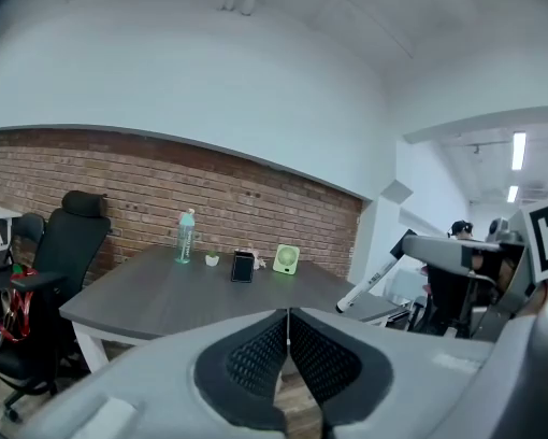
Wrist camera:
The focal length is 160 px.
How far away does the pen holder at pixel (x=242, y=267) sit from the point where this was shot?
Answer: 0.695 meters
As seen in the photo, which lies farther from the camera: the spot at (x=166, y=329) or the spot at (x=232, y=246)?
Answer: the spot at (x=232, y=246)
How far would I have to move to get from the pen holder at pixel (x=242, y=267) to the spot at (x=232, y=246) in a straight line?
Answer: 0.478 meters
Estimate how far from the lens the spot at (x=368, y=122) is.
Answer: 1.360 meters
